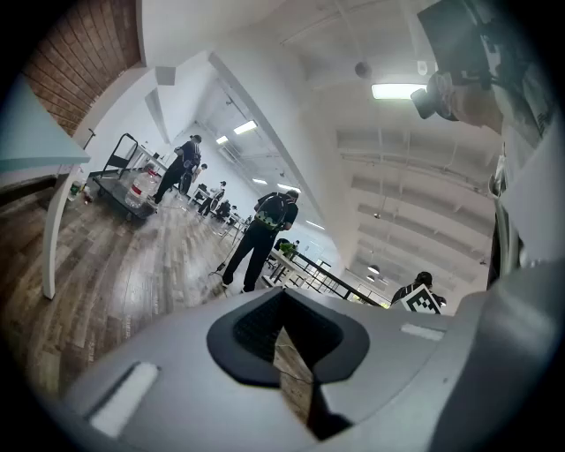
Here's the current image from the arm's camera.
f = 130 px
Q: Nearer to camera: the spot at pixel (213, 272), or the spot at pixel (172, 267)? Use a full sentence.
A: Between the spot at pixel (213, 272) and the spot at pixel (172, 267), the one more in the foreground is the spot at pixel (172, 267).
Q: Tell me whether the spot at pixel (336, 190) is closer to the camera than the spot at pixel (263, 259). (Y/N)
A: N
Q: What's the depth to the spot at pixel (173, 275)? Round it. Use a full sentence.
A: From where the picture was taken, the spot at pixel (173, 275) is about 1.1 m away.
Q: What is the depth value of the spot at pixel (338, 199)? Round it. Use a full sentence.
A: In this image, the depth of the spot at pixel (338, 199) is roughly 3.4 m.
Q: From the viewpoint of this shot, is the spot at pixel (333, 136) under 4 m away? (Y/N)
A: Y
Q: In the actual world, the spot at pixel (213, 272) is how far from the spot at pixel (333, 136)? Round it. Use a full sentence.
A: The spot at pixel (333, 136) lies at a distance from the spot at pixel (213, 272) of about 3.4 m.
